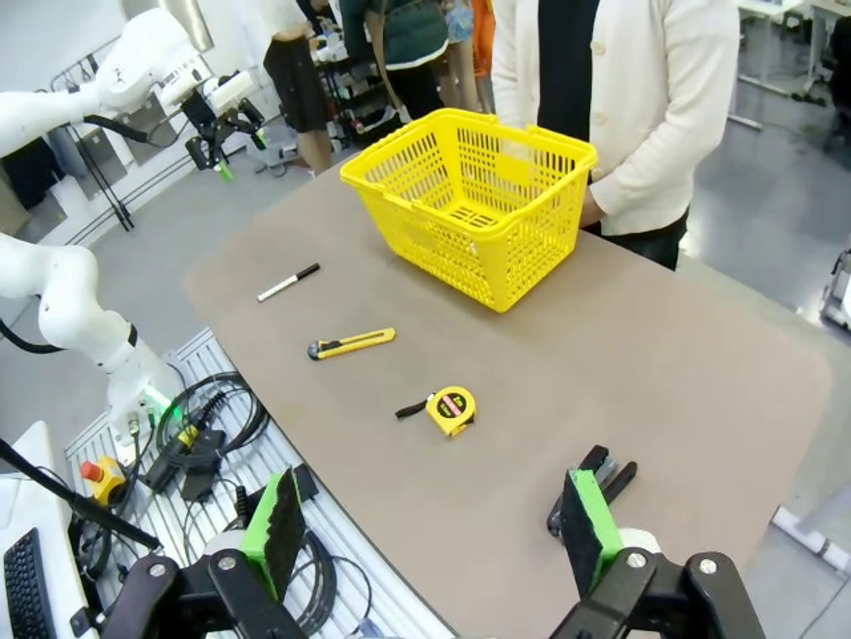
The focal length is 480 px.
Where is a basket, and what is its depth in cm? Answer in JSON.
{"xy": [472, 200], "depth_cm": 91.8}
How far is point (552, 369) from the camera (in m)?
0.64
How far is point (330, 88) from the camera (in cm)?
298.7
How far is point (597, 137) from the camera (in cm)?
74.6
